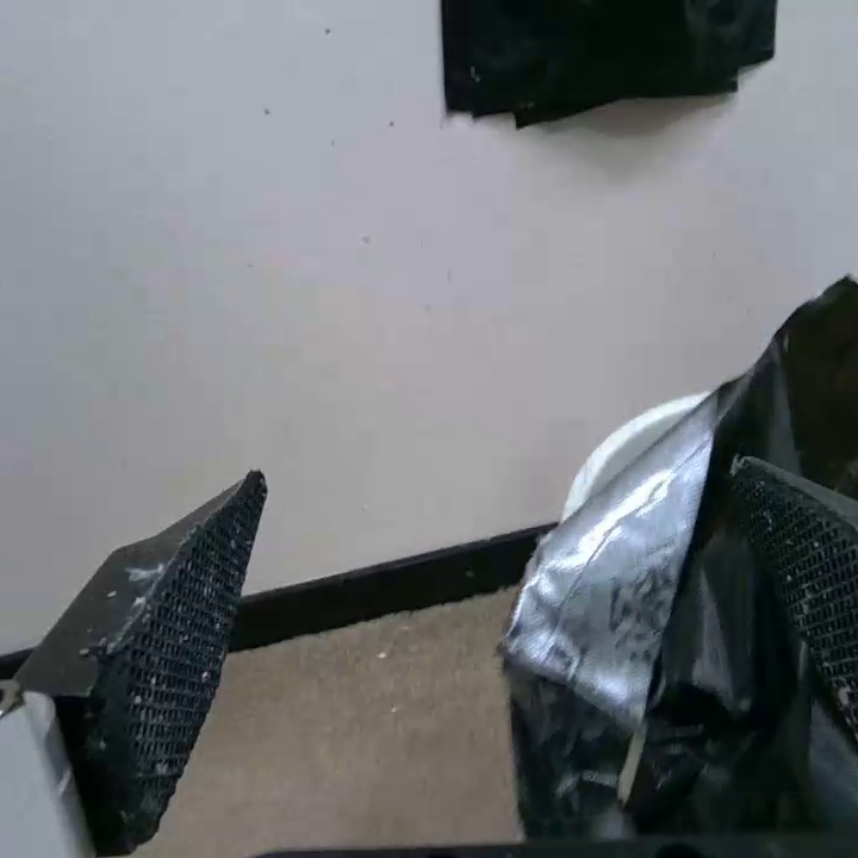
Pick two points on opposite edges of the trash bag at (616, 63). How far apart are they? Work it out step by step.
Real span ≈ 29.2 cm
Edges: (445, 63), (757, 63)
Span in pixels = 757 - 445 = 312 px
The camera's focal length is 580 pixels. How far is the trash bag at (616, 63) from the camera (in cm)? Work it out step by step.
Distance from the camera = focal length × real span / span in pixels = 580 × 29.2 / 312 = 54.3 cm
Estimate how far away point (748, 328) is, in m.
0.632
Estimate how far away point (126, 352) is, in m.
0.549
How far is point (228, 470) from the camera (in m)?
0.601
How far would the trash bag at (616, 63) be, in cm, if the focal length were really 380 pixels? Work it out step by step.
Distance from the camera = focal length × real span / span in pixels = 380 × 29.2 / 312 = 35.6 cm
